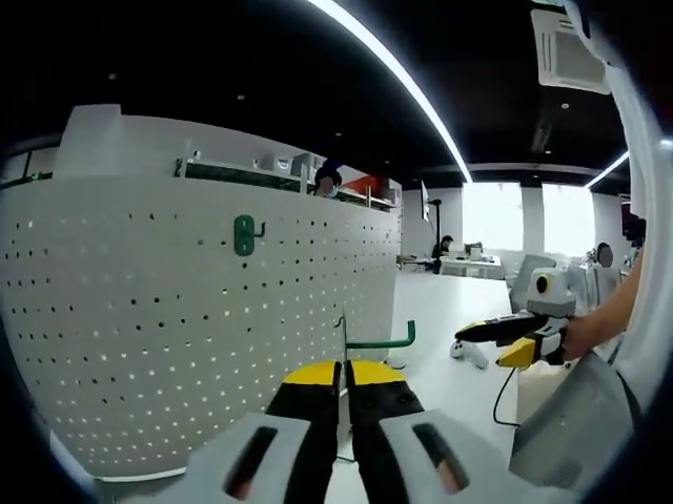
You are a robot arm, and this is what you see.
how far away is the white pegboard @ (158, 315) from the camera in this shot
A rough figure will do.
approx. 6 inches

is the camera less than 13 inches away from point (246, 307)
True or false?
true

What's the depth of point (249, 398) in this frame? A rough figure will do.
approx. 9 inches

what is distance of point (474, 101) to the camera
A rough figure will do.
approx. 81 inches

